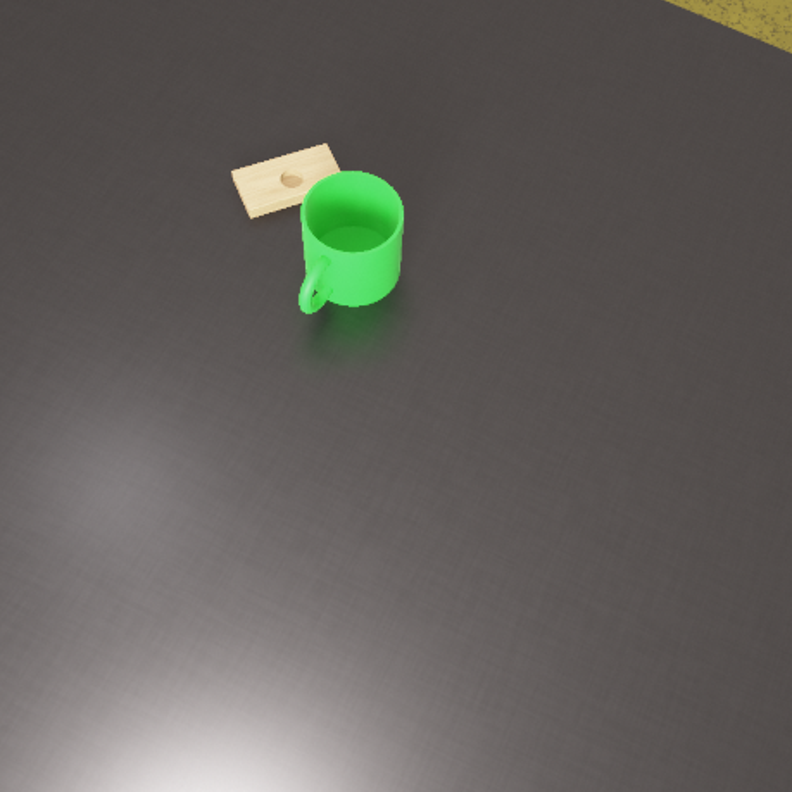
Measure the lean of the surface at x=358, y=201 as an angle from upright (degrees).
0
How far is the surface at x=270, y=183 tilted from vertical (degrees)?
90
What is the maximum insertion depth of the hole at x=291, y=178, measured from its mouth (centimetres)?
0.8
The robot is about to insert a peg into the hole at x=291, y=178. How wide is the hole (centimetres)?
2.0
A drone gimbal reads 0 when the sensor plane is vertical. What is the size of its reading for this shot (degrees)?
65
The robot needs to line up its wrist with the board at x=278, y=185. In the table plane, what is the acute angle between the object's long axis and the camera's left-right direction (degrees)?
23
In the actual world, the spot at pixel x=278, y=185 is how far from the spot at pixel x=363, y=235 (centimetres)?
8.6
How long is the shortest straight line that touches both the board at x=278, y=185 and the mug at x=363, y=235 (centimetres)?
3.6
